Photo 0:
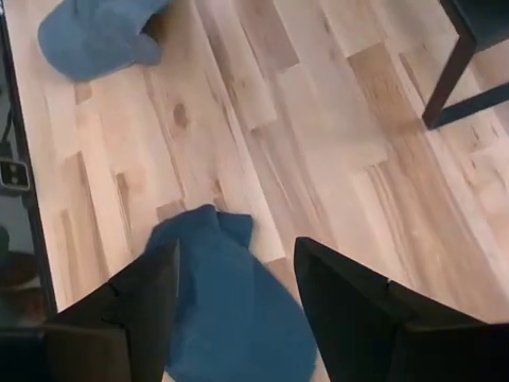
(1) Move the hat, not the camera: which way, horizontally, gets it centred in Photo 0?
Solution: Right
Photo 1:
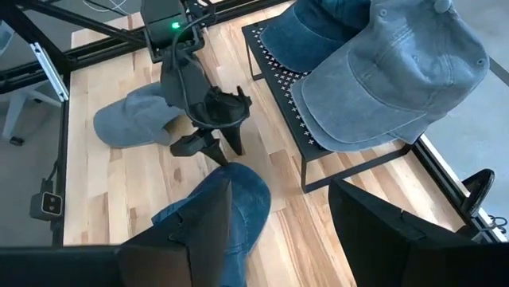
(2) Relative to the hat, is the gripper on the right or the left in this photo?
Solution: Left
